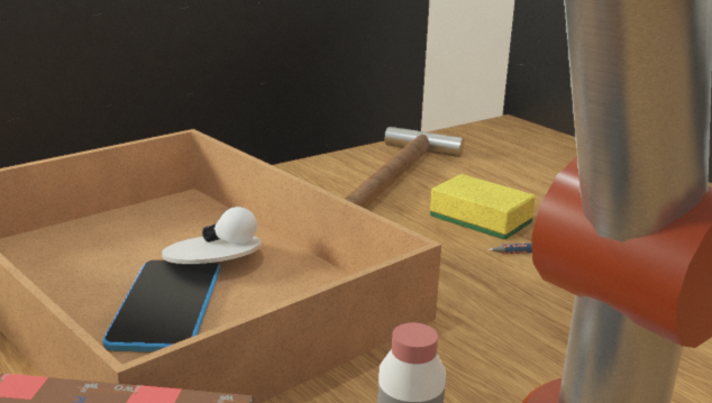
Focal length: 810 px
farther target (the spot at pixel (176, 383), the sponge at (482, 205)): The sponge at (482, 205).
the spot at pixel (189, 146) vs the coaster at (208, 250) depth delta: 17.2 cm.
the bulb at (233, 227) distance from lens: 79.0 cm.
